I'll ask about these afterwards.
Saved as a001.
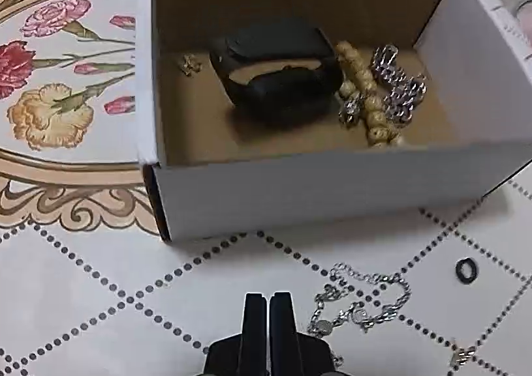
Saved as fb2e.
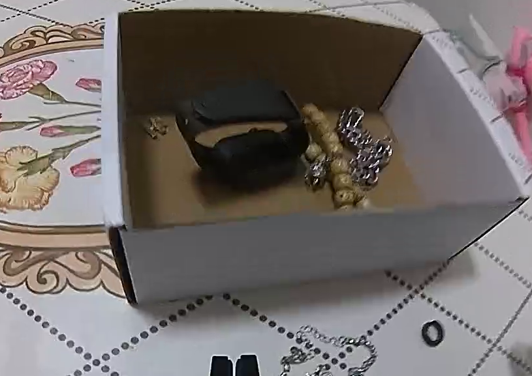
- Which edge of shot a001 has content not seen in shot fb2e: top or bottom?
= bottom
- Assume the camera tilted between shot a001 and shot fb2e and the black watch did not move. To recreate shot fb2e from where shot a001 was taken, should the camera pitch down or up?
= up
